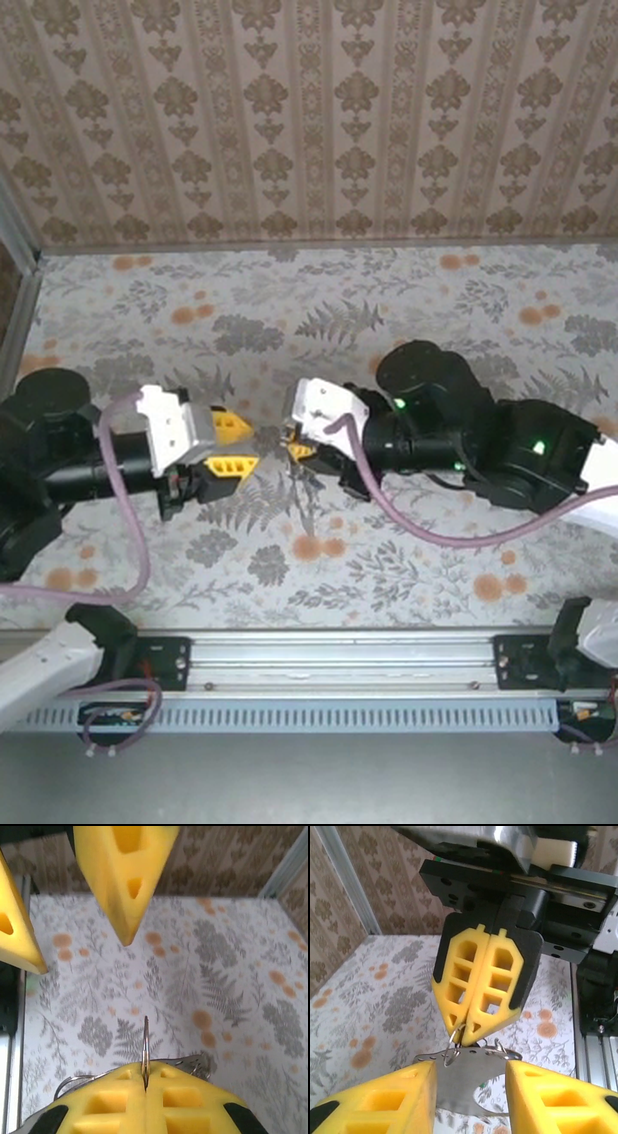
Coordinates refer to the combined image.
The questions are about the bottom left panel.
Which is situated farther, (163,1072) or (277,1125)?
(277,1125)

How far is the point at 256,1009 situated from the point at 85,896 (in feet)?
1.559

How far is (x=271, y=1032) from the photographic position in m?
0.513

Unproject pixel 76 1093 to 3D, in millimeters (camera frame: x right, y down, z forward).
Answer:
(-22, 32, 69)

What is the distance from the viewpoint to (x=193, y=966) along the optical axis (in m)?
0.562

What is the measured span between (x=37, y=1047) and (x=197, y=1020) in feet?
0.954

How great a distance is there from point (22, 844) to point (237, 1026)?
609 millimetres

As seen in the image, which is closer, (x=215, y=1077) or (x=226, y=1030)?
(x=215, y=1077)

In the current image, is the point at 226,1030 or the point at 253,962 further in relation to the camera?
the point at 253,962

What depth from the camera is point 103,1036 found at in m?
0.430

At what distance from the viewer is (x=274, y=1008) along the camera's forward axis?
548 millimetres

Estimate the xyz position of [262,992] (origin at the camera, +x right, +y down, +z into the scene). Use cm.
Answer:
(23.9, 2.6, 56.6)

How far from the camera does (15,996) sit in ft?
1.387

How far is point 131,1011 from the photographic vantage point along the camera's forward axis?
0.468 meters

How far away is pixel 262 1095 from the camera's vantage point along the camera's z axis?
437 millimetres

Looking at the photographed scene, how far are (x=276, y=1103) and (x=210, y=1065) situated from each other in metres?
0.126

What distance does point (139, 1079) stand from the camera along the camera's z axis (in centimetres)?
7.7
